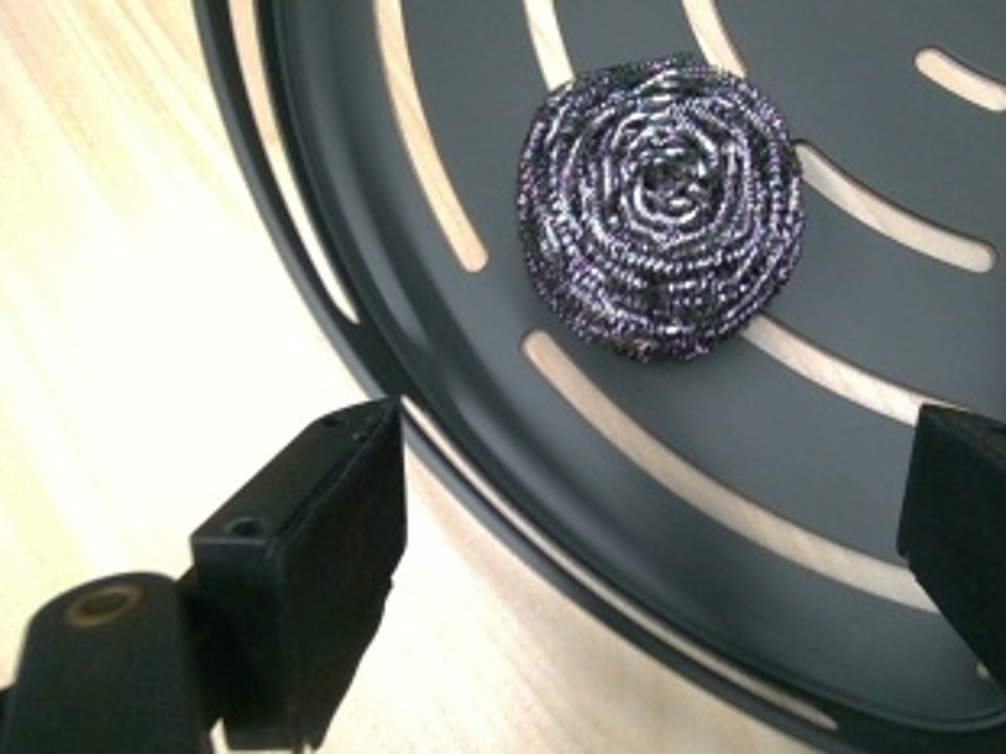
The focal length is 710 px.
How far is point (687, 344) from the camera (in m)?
0.149
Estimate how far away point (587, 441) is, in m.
0.172
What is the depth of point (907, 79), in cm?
17.5
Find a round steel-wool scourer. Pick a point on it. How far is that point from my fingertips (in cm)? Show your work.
Where the fingertips would meet: at (640, 429), depth ~ 11.2 cm
Round steel-wool scourer: at (658, 166), depth ~ 13.8 cm
Ahead = object depth - fingertip depth = 13.8 - 11.2 = 2.6 cm
Right of the fingertips ~ 0.6 cm
Down from the fingertips ~ -5.0 cm
Distance = sqrt(ahead**2 + right**2 + down**2) = sqrt(2.6**2 + 0.6**2 + (-5.0)**2) = 5.7 cm
